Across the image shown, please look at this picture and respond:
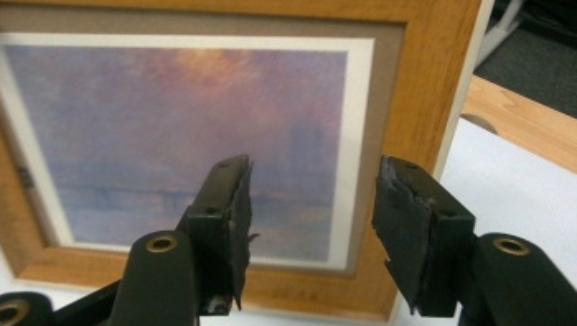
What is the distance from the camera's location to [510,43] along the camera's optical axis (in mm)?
1519

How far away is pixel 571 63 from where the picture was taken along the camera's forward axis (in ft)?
4.742

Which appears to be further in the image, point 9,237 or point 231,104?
point 9,237

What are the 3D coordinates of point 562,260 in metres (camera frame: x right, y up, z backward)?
(0.193, -0.069, -0.255)

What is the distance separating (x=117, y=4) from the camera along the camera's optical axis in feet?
0.469

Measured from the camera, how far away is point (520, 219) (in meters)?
0.275

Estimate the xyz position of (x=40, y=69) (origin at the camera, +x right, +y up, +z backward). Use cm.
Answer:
(-11.4, 4.3, -16.1)

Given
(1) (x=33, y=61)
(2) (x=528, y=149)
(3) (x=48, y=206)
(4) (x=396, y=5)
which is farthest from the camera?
(2) (x=528, y=149)

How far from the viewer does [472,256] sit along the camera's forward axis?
0.070m

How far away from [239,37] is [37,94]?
104mm

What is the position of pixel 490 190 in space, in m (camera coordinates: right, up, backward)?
(0.162, -0.022, -0.291)

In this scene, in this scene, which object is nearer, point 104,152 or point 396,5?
point 396,5

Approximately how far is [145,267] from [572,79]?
5.724ft

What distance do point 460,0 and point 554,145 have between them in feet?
0.958

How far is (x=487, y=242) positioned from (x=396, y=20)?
0.099 meters

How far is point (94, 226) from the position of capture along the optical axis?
0.668 feet

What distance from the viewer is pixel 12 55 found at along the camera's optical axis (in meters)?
0.159

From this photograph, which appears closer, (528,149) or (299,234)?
(299,234)

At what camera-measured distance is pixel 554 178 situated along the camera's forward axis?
0.299 m

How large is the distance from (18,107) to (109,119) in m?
0.046

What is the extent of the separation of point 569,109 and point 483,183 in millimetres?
1300

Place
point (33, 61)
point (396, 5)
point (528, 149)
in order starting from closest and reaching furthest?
point (396, 5), point (33, 61), point (528, 149)

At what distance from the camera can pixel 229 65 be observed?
0.153 m
